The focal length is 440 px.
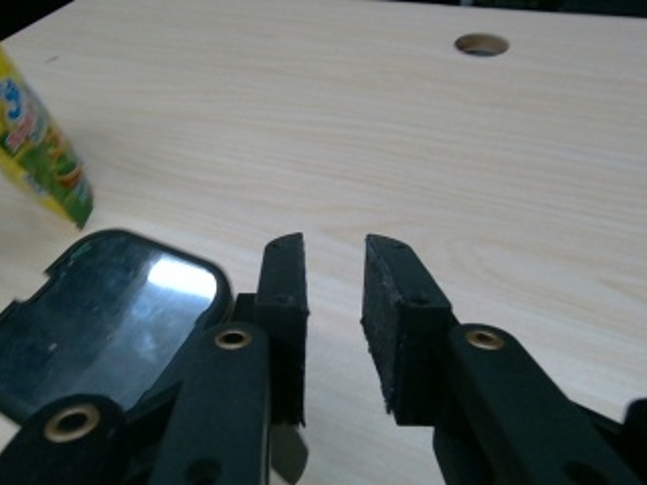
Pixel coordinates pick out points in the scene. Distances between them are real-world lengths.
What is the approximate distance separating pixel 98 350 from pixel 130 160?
244 mm

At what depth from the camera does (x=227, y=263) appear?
267mm

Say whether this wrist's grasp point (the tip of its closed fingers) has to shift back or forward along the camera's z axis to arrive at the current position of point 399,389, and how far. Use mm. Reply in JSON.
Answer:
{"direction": "back", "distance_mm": 38}

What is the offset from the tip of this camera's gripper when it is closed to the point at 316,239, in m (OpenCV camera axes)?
(-0.007, -0.008, 0.164)

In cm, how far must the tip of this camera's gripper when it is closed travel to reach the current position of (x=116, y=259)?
9.0

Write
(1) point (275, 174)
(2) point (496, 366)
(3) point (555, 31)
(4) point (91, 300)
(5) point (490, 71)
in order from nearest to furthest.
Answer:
(2) point (496, 366)
(4) point (91, 300)
(1) point (275, 174)
(5) point (490, 71)
(3) point (555, 31)

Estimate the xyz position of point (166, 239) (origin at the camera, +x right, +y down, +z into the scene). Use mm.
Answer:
(-103, -2, 284)

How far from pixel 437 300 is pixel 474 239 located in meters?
0.21

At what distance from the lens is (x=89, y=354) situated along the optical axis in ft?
0.44

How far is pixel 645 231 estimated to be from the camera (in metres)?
0.27

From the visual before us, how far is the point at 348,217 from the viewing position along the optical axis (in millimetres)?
288

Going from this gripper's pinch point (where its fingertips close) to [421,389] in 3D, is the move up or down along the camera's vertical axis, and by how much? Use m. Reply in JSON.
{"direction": "down", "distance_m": 0.018}

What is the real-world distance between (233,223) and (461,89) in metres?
0.23

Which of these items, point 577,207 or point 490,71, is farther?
point 490,71

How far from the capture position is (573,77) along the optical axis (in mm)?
381

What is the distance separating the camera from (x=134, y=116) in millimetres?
383

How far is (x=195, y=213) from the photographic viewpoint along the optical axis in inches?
11.73

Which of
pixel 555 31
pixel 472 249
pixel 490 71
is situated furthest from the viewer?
pixel 555 31

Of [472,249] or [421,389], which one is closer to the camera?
[421,389]

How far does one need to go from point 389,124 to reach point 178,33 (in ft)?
0.97

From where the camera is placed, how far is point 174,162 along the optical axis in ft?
1.10

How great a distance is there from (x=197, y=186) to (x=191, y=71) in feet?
0.58

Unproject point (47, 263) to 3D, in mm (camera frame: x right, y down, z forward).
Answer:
(-180, 14, 275)

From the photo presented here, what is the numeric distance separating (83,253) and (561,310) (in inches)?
9.04

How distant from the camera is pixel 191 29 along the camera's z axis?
495mm

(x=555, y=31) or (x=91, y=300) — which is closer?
(x=91, y=300)

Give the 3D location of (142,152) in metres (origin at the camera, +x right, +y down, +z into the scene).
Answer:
(-0.147, -0.073, 0.348)
